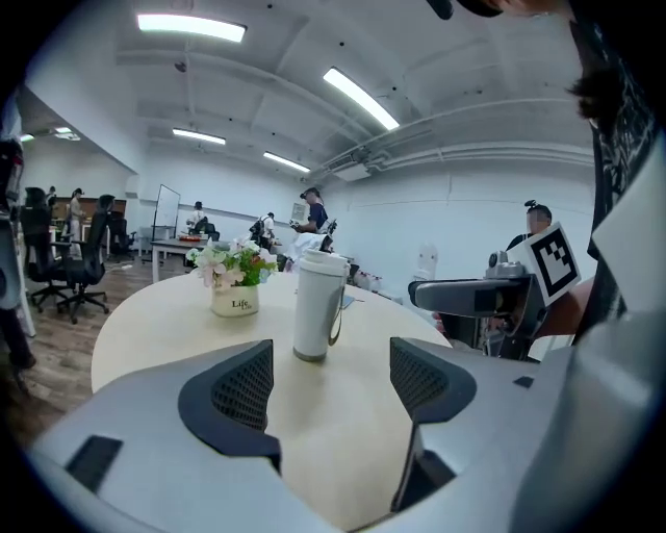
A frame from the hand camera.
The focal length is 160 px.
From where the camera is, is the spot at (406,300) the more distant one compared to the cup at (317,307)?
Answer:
Yes
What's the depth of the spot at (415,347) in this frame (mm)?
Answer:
70 mm
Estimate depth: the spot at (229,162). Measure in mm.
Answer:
3631 mm
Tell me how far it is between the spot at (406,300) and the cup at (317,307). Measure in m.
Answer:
2.976 m
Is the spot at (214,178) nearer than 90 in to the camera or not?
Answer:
No
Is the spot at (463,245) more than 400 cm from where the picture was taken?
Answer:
No
